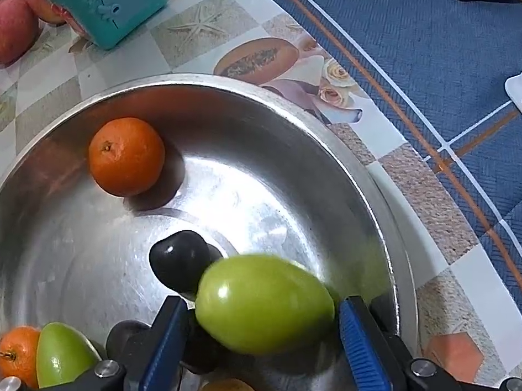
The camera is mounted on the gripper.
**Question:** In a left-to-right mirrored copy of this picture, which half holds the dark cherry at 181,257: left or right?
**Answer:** right

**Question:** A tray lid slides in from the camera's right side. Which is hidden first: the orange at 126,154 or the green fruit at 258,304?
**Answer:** the green fruit

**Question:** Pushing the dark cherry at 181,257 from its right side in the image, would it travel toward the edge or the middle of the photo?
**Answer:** the edge

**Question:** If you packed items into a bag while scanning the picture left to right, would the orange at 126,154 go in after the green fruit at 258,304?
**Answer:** no

